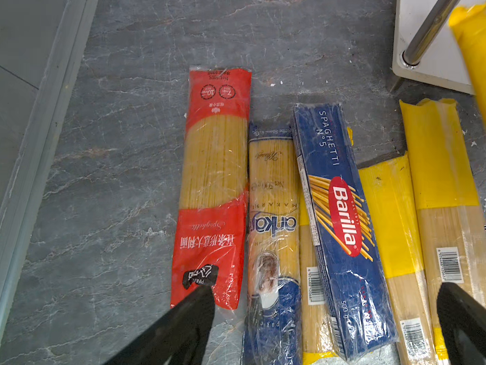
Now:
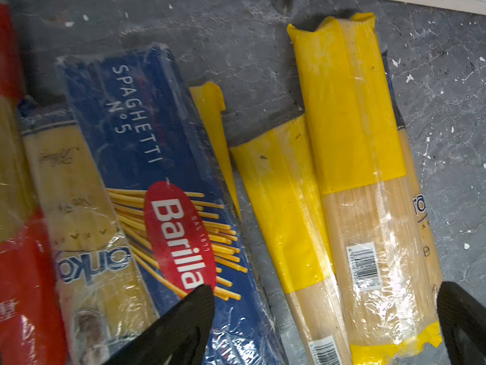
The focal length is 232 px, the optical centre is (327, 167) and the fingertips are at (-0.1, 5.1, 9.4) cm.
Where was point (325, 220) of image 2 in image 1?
[419, 228]
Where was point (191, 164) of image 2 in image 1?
[350, 171]
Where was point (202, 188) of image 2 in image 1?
[354, 186]
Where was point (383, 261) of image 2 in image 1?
[464, 262]
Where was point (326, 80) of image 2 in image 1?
[426, 135]
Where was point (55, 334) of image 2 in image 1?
[242, 266]
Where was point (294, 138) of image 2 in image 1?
[399, 169]
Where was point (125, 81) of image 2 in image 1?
[324, 119]
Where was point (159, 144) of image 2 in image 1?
[338, 155]
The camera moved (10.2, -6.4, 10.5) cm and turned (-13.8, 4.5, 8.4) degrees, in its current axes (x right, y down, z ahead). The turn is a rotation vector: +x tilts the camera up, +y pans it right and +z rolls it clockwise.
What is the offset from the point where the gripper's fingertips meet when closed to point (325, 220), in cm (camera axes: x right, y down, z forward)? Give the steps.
Match in image 1: (419, 228)
Lens distortion: small
Without the rotation = (419, 228) rotated by (13.8, -4.5, -8.4) degrees = (400, 158)
Disparity in x = 400 − 325 = 75 px
Pixels from centre = 400 − 327 = 73 px
Depth = (focal length × move right − pixels from centre × move ahead) / disparity = (232 × 10.2 − 73 × 10.5) / 75 = (2366.4 − 766.5) / 75 = 1599.9 / 75 = 21.3 cm
Right of the camera ≈ -0.1 cm
Down from the camera ≈ 4.6 cm
Offset = (right, down, depth) − fingertips = (-0.1, 4.6, 21.3) − (-0.1, 5.1, 9.4) = (0.0, -0.5, 11.9) cm
Is that point where the fingertips would close? no
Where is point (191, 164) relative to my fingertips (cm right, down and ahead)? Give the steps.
Match in image 1: (350, 171)
Lens distortion: small
Without the rotation = (350, 171) rotated by (13.8, -4.5, -8.4) degrees = (328, 112)
Disparity in x = 328 − 191 = 137 px
Pixels from centre = 328 − 327 = 1 px
Depth = (focal length × move right − pixels from centre × move ahead) / disparity = (232 × 10.2 − 1 × 10.5) / 137 = (2366.4 − 10.5) / 137 = 2355.9 / 137 = 17.2 cm
Right of the camera = (x − centre x) × depth / focal length = (191 − 327) × 17.2 / 232 = -10.1 cm
Down from the camera = (y − centre y) × depth / focal length = (164 − 167) × 17.2 / 232 = -0.2 cm
Offset = (right, down, depth) − fingertips = (-10.1, -0.2, 17.2) − (-0.1, 5.1, 9.4) = (-10.0, -5.3, 7.8) cm
Is that point where the fingertips would close? no
